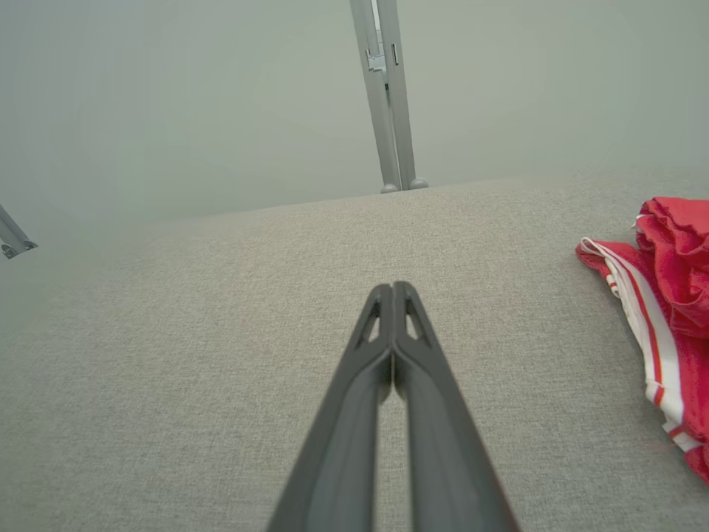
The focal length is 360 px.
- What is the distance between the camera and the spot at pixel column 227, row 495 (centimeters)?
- Looks like 21.3 centimeters.
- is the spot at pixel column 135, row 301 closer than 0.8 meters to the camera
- Yes.
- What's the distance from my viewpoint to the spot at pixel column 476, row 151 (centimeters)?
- Roughly 74.4 centimeters.
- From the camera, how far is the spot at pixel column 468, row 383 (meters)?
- It's roughly 0.229 meters from the lens.
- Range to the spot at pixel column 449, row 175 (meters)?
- Looks like 0.783 meters.
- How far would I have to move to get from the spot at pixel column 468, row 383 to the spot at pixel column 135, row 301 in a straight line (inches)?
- I'd say 13.1 inches.
